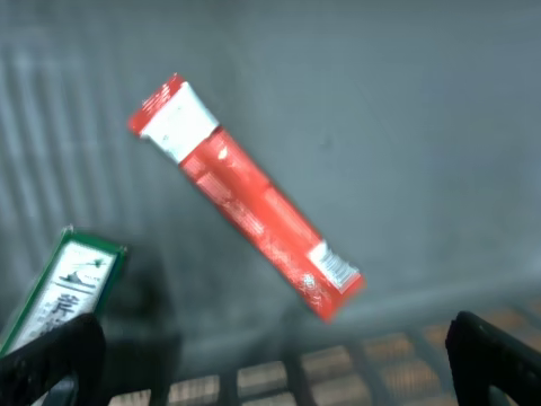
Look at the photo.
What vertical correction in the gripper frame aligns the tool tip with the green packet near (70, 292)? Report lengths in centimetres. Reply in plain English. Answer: In gripper coordinates, the vertical correction needed to align with the green packet near (70, 292) is 3.7 centimeters down.
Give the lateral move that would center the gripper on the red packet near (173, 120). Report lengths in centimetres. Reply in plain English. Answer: Taken left-right from the claw, the red packet near (173, 120) is located 5.3 centimeters left.
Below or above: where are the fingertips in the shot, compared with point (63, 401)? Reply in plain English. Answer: In the shot, the fingertips are above point (63, 401).
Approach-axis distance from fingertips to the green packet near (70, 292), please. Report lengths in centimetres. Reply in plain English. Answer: Projected onto the approach axis, the distance from the fingertips to the green packet near (70, 292) comes to 5.9 centimeters.
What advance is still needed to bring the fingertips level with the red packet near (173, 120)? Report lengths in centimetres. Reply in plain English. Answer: For the fingertips to be even with the red packet near (173, 120), the arm must advance 11.6 centimeters.
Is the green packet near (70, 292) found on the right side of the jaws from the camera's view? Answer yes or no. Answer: no
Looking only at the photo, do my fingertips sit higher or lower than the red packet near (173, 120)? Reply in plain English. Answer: The fingertips are lower in the photo.
